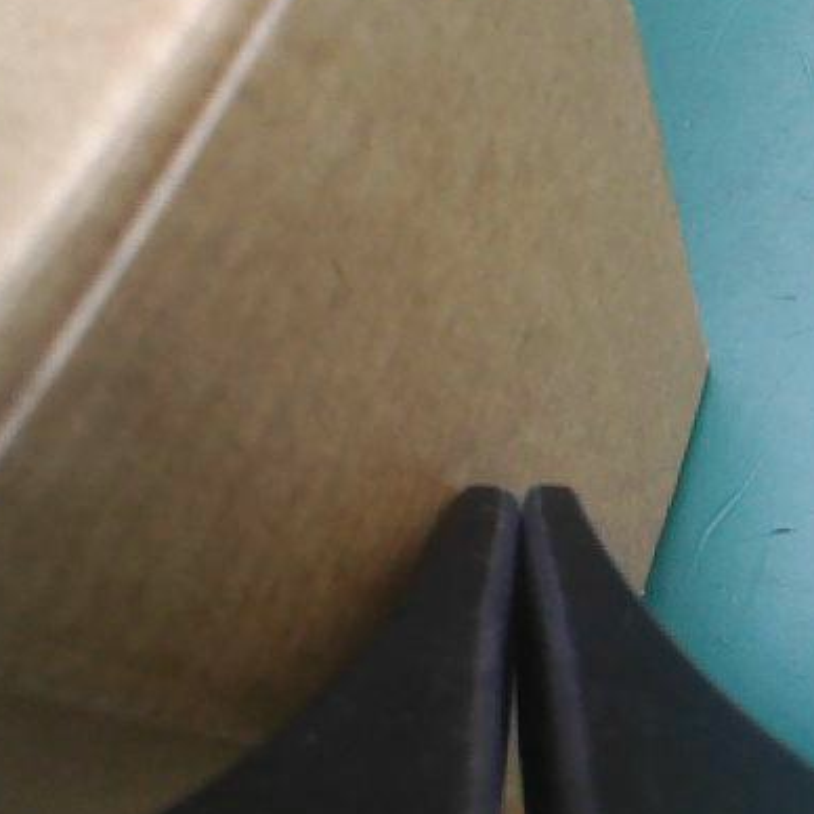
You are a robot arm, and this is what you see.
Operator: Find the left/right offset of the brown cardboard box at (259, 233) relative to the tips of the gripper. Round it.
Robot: I need to move sideways to line up with the brown cardboard box at (259, 233), and the move is 2 centimeters left.
